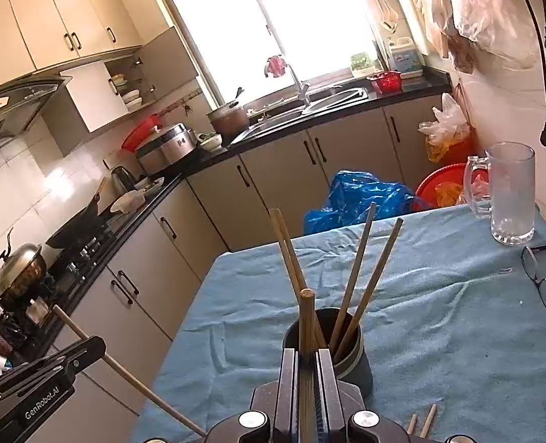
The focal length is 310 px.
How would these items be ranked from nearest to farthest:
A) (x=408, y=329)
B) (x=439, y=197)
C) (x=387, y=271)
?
(x=408, y=329), (x=387, y=271), (x=439, y=197)

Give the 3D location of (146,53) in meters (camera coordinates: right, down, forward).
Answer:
(-0.880, -1.195, 1.817)

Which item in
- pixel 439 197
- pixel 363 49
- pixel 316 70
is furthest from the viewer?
pixel 316 70

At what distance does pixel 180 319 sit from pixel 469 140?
1.485 metres

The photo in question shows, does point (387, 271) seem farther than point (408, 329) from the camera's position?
Yes

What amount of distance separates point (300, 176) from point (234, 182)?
35.1 cm

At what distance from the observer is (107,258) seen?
1.095 m

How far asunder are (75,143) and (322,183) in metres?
1.370

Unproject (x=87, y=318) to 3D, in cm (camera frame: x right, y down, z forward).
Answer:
(-66.9, 30.9, 92.5)

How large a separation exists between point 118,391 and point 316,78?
1941mm

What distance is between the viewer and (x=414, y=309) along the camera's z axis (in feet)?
1.237

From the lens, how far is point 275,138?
1.472m

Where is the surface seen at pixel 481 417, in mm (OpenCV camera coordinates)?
(212, 192, 216)

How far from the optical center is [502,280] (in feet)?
1.131

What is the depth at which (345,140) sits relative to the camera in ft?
4.582

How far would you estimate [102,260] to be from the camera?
42.40 inches

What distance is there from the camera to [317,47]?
1.728 meters

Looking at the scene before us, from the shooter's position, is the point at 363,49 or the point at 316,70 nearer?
the point at 363,49

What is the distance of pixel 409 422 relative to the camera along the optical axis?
0.254m

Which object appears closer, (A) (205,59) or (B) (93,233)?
(B) (93,233)

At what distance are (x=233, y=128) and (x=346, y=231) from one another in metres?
1.412

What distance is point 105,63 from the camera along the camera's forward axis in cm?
159.3

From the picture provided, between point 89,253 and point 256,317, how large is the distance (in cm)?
100.3
